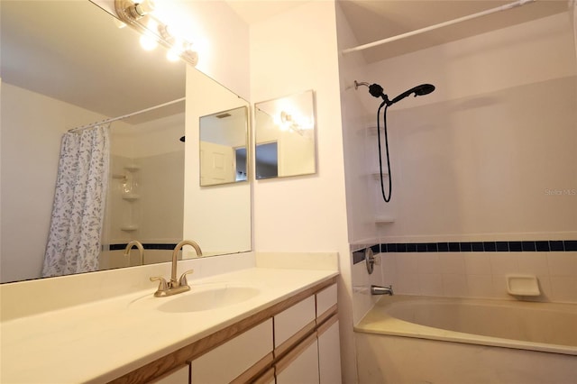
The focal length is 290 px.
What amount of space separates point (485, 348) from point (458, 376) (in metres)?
0.18

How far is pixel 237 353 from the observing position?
0.81 metres

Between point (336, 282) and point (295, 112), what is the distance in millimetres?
1027

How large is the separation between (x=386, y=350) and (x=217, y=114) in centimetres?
158

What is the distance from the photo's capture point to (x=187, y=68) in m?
1.50

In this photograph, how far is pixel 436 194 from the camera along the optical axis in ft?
7.39

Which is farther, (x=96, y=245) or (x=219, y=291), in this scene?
(x=219, y=291)

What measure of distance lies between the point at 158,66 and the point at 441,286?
2312mm

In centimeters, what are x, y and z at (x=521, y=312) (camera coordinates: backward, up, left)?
(-185, -76, -148)

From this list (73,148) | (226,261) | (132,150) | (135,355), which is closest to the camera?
(135,355)

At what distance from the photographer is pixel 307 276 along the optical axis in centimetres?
143

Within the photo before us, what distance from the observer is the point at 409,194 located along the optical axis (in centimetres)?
234

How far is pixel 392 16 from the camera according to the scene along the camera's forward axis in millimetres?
1969

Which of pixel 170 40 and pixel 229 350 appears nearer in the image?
pixel 229 350

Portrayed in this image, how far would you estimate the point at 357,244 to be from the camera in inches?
67.6

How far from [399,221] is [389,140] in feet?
2.22

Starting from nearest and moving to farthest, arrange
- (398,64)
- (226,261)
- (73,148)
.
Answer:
(73,148)
(226,261)
(398,64)

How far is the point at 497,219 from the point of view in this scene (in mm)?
2074

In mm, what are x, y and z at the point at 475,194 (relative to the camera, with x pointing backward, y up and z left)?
(-2145, -17, -1373)

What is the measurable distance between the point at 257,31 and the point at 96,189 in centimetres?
151

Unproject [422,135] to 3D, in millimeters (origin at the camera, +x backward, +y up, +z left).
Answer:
(-2328, 449, -1067)

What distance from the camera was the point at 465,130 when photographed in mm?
2199

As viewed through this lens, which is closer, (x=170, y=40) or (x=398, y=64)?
(x=170, y=40)
